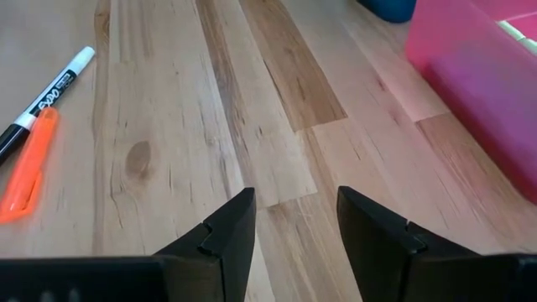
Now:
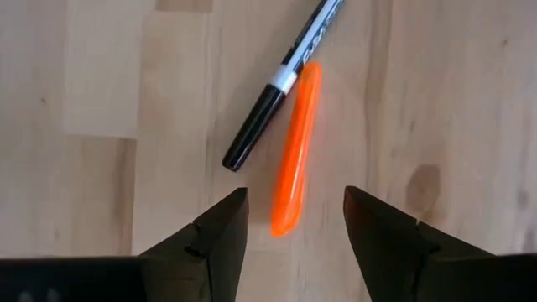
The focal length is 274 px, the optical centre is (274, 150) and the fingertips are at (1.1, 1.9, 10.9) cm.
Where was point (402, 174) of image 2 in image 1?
[122, 154]
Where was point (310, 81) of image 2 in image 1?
[47, 119]
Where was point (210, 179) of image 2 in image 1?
out of view
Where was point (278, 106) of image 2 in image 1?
[19, 136]
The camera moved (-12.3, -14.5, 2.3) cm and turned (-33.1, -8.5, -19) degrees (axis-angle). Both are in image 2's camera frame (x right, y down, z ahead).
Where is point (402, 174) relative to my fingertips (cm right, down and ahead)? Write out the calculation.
In image 1: (122, 154)
Lens distortion: small
Without the rotation = (122, 154) rotated by (33.1, 8.5, 19) degrees = (180, -70)
Parallax in y = -70 - 174 = -244 px
Pixels from centre = -70 - 150 = -220 px
Depth = (focal length · move down - pixels from centre · move ahead) / parallax = (274 · (-14.5) - (-220) · 2.3) / (-244) = (-3973 - (-506)) / (-244) = -3467 / (-244) = 14.2 cm
Right of the camera = (x - centre x) · depth / focal length = (402 - 274) · 14.2 / 274 = 6.6 cm
Down from the camera = (y - centre y) · depth / focal length = (174 - 150) · 14.2 / 274 = 1.2 cm
From the fingertips = (right, down, depth) - fingertips = (6.6, 1.2, 14.2) - (1.1, 1.9, 10.9) = (5.5, -0.7, 3.3) cm
Between the fingers? no
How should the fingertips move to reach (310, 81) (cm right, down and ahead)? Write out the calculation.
In image 1: (47, 119)
Lens distortion: small
Without the rotation = (47, 119) rotated by (33.1, 8.5, 19) degrees = (98, -153)
Parallax in y = -153 - 81 = -234 px
Pixels from centre = -153 - 150 = -303 px
Depth = (focal length · move down - pixels from centre · move ahead) / parallax = (274 · (-14.5) - (-303) · 2.3) / (-234) = (-3973 - (-696.9)) / (-234) = -3276.1 / (-234) = 14.0 cm
Right of the camera = (x - centre x) · depth / focal length = (310 - 274) · 14.0 / 274 = 1.8 cm
Down from the camera = (y - centre y) · depth / focal length = (81 - 150) · 14.0 / 274 = -3.5 cm
From the fingertips = (right, down, depth) - fingertips = (1.8, -3.5, 14.0) - (1.1, 1.9, 10.9) = (0.7, -5.4, 3.1) cm
Between the fingers? no
